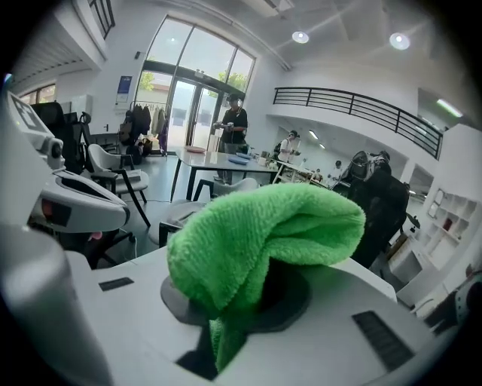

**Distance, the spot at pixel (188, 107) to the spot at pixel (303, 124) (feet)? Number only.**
13.8

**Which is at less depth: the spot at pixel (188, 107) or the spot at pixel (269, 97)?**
spot at pixel (188, 107)

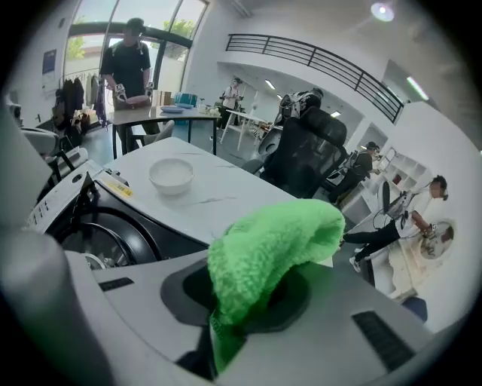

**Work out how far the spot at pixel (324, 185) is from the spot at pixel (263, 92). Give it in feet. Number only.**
14.8

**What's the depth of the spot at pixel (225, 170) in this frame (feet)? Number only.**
1.2

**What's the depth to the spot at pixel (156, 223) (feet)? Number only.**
0.6

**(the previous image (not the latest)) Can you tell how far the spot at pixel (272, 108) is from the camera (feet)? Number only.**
13.3

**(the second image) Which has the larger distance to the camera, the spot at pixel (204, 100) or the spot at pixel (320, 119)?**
spot at pixel (204, 100)

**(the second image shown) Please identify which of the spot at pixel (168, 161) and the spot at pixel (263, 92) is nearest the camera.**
spot at pixel (168, 161)

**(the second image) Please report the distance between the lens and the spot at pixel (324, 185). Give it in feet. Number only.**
8.7

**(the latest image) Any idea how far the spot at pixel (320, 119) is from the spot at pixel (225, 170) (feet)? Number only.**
2.6

